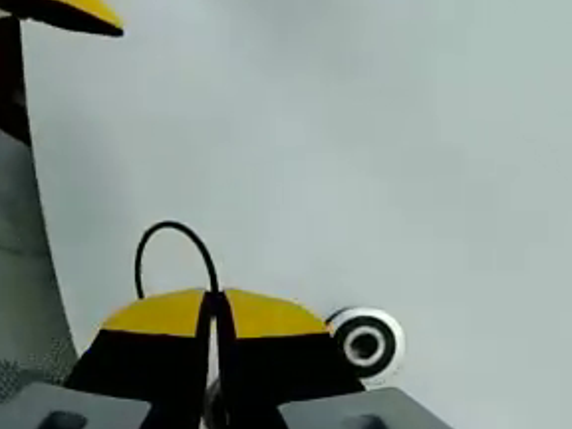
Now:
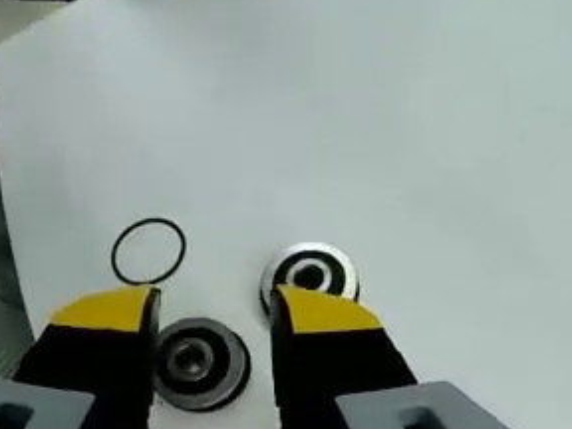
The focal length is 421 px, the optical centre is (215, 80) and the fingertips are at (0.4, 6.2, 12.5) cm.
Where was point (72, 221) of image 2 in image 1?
[105, 206]
